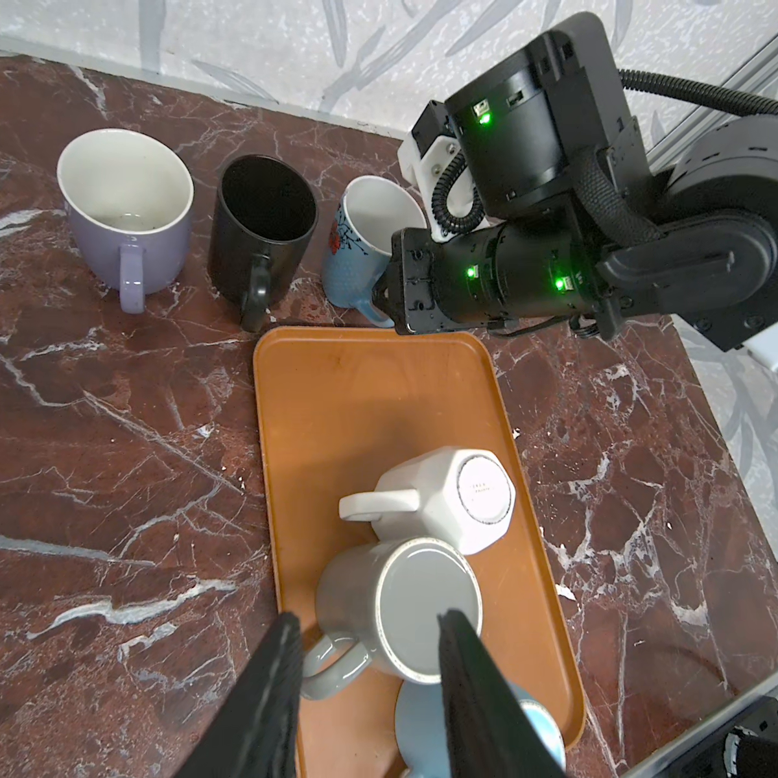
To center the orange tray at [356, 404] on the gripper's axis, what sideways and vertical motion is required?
Left: 0.4 in, down: 4.6 in.
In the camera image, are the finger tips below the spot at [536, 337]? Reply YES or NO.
YES.
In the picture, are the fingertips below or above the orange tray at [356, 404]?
Below.
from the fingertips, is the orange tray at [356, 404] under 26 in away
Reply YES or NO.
YES.
